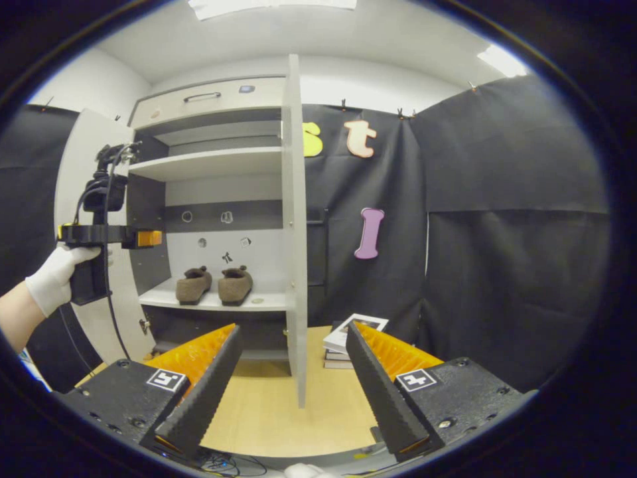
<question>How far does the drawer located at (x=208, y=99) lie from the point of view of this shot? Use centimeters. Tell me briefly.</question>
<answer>The depth of the drawer located at (x=208, y=99) is 40.4 cm.</answer>
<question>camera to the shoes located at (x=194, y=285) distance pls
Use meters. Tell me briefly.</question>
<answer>From the viewpoint of this photo, the shoes located at (x=194, y=285) is 0.477 m away.</answer>
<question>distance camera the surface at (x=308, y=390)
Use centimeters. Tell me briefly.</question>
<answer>In this image, the depth of the surface at (x=308, y=390) is roughly 51.1 cm.</answer>
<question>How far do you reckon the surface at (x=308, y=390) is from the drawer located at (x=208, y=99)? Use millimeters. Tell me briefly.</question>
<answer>Going straight from the surface at (x=308, y=390) to the drawer located at (x=208, y=99) covers 1038 mm.</answer>
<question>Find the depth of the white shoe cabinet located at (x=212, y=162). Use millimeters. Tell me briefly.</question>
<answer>The distance from the camera to the white shoe cabinet located at (x=212, y=162) is 510 mm.</answer>
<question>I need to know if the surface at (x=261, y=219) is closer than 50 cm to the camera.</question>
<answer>No.</answer>
